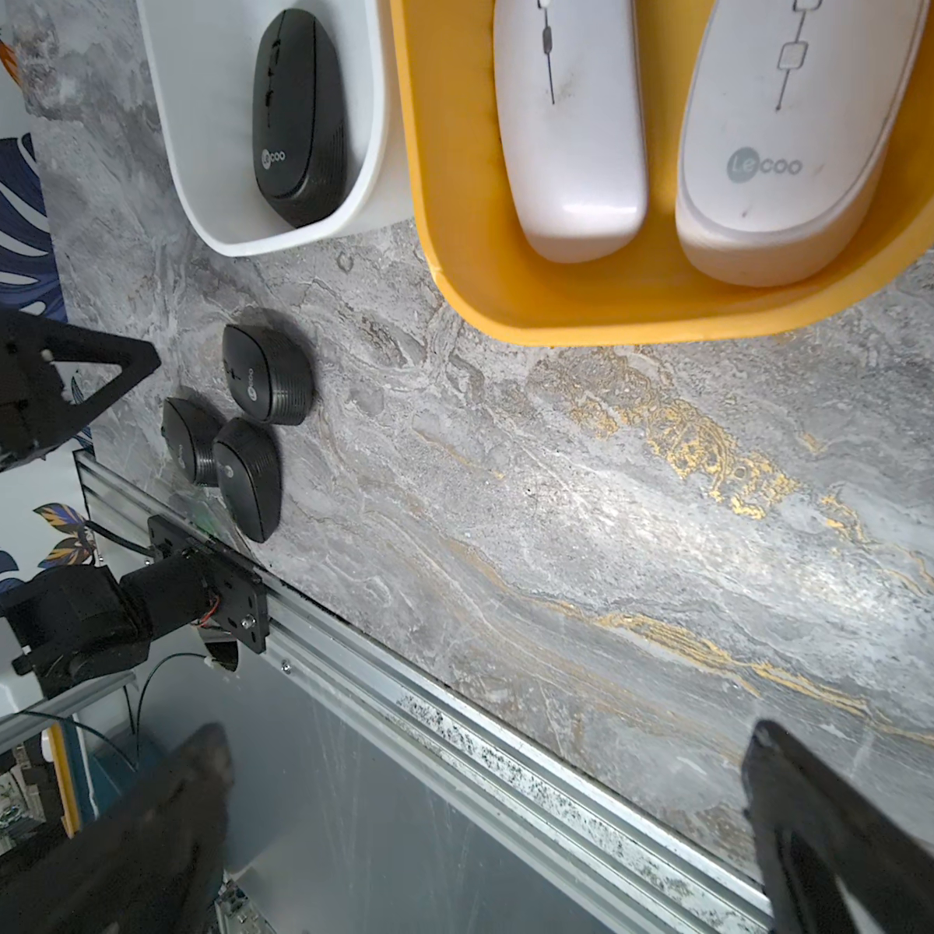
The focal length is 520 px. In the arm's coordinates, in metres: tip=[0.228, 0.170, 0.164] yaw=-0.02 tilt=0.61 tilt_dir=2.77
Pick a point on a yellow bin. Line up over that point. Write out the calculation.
Yellow bin: pixel (482, 280)
Going straight down, the gripper lands at: (703, 497)
Error right in the image ≈ -0.074 m
Error up in the image ≈ 0.082 m
Image right, in the arm's axes = (cos(yaw), sin(yaw)) = (cos(-0.02), sin(-0.02)) = (1.000, -0.020)
Image up, in the arm's axes = (-sin(yaw), cos(yaw)) = (0.020, 1.000)
Move = error right × image right + error up × image up = -0.074 × (1.000, -0.020) + 0.082 × (0.020, 1.000) = (-0.072, 0.083) m
Goal = tip + move = (0.228, 0.170) + (-0.072, 0.083) = (0.156, 0.253) m
Length of the move = √((-0.072)² + 0.083²) = 0.110 m
Lined up before the move (within 0.02 m)? 0.110 ≥ 0.02, so no
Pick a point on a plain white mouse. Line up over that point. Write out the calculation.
Plain white mouse: pixel (566, 43)
Going straight down, the gripper lands at: (703, 497)
Error right in the image ≈ -0.052 m
Error up in the image ≈ 0.155 m
Image right, in the arm's axes = (cos(yaw), sin(yaw)) = (cos(-0.02), sin(-0.02)) = (1.000, -0.020)
Image up, in the arm's axes = (-sin(yaw), cos(yaw)) = (0.020, 1.000)
Move = error right × image right + error up × image up = -0.052 × (1.000, -0.020) + 0.155 × (0.020, 1.000) = (-0.049, 0.156) m
Goal = tip + move = (0.228, 0.170) + (-0.049, 0.156) = (0.179, 0.326) m
Length of the move = √((-0.049)² + 0.156²) = 0.164 m
Lined up before the move (within 0.02 m)? 0.164 ≥ 0.02, so no
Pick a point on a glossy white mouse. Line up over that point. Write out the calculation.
Glossy white mouse: pixel (805, 66)
Going straight down, the gripper lands at: (703, 497)
Error right in the image ≈ 0.022 m
Error up in the image ≈ 0.133 m
Image right, in the arm's axes = (cos(yaw), sin(yaw)) = (cos(-0.02), sin(-0.02)) = (1.000, -0.020)
Image up, in the arm's axes = (-sin(yaw), cos(yaw)) = (0.020, 1.000)
Move = error right × image right + error up × image up = 0.022 × (1.000, -0.020) + 0.133 × (0.020, 1.000) = (0.025, 0.133) m
Goal = tip + move = (0.228, 0.170) + (0.025, 0.133) = (0.253, 0.303) m
Length of the move = √(0.025² + 0.133²) = 0.135 m
Lined up before the move (within 0.02 m)? 0.135 ≥ 0.02, so no
